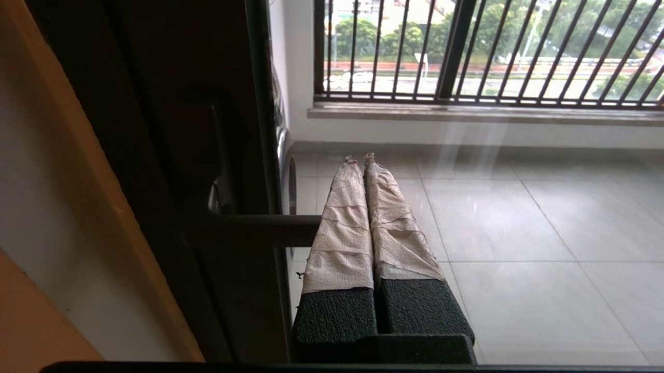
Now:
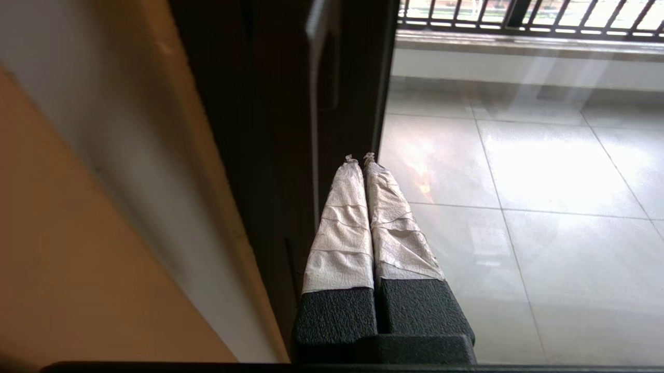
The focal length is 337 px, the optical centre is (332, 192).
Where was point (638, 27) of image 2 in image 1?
[544, 96]
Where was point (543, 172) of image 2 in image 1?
[483, 224]
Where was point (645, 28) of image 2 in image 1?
[549, 97]
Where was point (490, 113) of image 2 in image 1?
[434, 172]
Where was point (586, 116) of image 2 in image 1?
[516, 171]
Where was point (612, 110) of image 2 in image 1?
[537, 164]
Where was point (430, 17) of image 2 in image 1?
[373, 91]
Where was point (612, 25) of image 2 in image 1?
[523, 95]
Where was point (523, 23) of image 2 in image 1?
[452, 94]
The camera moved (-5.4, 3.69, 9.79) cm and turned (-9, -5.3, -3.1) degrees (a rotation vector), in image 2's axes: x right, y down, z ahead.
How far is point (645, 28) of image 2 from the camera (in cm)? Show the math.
Match in image 1: (549, 97)
Lens distortion: small
With the camera's turn undone = (549, 97) rotated by (9, 5.3, 3.1) degrees = (618, 42)
Shift in x = 618 − 645 = -27 px
Pixels from centre = 618 − 332 = 286 px
Depth = (focal length × move right − pixels from centre × move ahead) ÷ shift = (337 × (-5.4) − 286 × 9.79) ÷ (-27) = (-1819.8 − 2799.94) ÷ (-27) = -4619.74 ÷ (-27) = 171.1 cm
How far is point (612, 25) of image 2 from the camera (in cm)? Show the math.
Match in image 1: (523, 95)
Lens distortion: small
With the camera's turn undone = (523, 95) rotated by (9, 5.3, 3.1) degrees = (587, 39)
Shift in x = 587 − 612 = -25 px
Pixels from centre = 587 − 332 = 255 px
Depth = (focal length × move right − pixels from centre × move ahead) ÷ shift = (337 × (-5.4) − 255 × 9.79) ÷ (-25) = (-1819.8 − 2496.45) ÷ (-25) = -4316.25 ÷ (-25) = 172.7 cm
